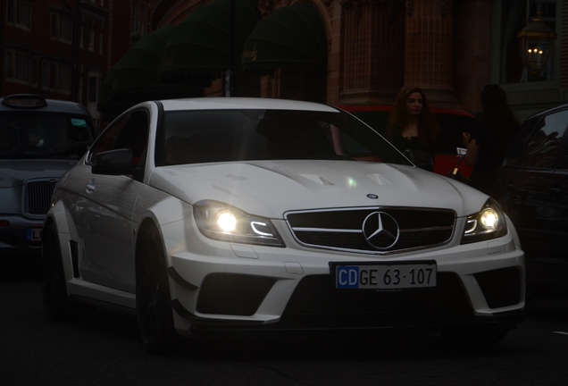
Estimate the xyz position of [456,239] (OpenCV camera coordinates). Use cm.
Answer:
(88, 24, 632)

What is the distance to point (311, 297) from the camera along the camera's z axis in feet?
19.9

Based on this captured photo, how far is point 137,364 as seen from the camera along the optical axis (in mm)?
6336

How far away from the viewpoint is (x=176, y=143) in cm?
740

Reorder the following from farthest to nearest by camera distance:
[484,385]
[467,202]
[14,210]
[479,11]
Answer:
[479,11], [14,210], [467,202], [484,385]

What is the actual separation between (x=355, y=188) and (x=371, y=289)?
0.61 metres

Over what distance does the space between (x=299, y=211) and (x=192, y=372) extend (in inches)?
37.5

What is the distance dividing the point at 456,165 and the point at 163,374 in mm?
6375

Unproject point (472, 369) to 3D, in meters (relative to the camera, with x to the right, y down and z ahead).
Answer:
(0.92, 0.86, 6.03)

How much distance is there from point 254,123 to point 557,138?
2.53m

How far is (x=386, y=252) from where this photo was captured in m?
6.13

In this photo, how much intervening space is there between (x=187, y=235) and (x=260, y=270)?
46 centimetres

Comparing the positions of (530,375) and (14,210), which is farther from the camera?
(14,210)

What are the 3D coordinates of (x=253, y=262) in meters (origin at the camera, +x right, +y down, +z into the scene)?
(-0.15, 0.34, 6.02)

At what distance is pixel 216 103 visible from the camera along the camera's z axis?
26.0 ft

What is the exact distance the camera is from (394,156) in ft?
25.8

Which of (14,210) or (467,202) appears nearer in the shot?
(467,202)

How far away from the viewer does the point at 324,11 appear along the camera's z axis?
1182 inches

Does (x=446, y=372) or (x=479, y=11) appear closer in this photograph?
(x=446, y=372)

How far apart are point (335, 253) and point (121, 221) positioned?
5.75 feet

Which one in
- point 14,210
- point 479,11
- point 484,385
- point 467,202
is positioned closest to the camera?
point 484,385

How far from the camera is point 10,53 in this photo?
76.0 metres

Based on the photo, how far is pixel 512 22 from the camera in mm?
24406
